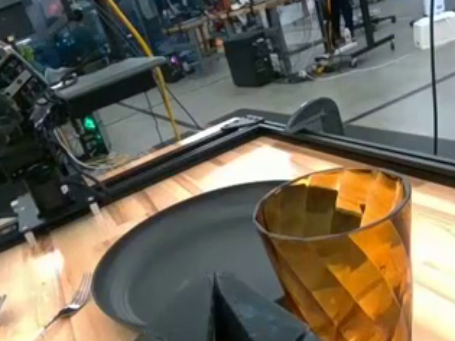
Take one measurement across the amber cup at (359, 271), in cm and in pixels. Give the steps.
Physical size: about 7.5 cm
Edges: (277, 273), (410, 271)
Size in pixels = sqrt((410 - 277)^2 + (273 - 271)^2) = 133 px
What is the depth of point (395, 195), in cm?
27.5
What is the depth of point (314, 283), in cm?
26.5
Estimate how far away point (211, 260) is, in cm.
47.9
